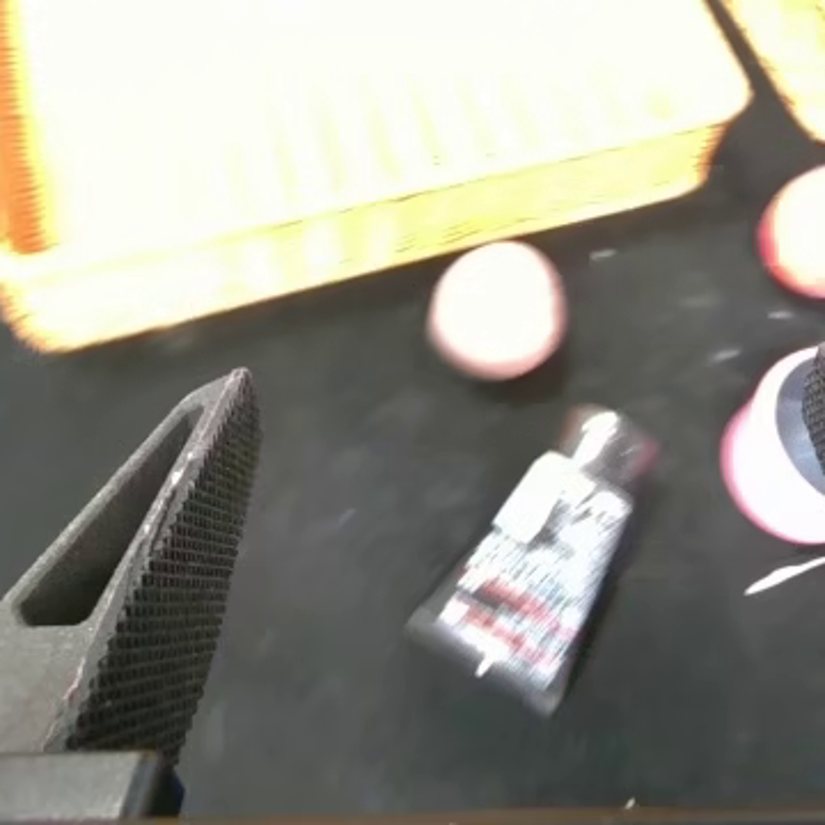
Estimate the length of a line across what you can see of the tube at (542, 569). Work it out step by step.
Physical size ≈ 13.2 cm
Opposite edges: (475, 675), (633, 427)
Size in pixels = sqrt((633 - 475)^2 + (675 - 427)^2) = 294 px
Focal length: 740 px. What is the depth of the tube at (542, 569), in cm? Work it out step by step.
Distance = focal length * physical size / size in pixels = 740 * 13.2 / 294 = 33.2 cm
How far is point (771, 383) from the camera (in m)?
0.34
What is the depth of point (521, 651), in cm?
33.2
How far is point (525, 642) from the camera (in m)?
0.33
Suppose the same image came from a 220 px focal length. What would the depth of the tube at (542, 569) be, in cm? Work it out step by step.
Distance = focal length * physical size / size in pixels = 220 * 13.2 / 294 = 9.9 cm
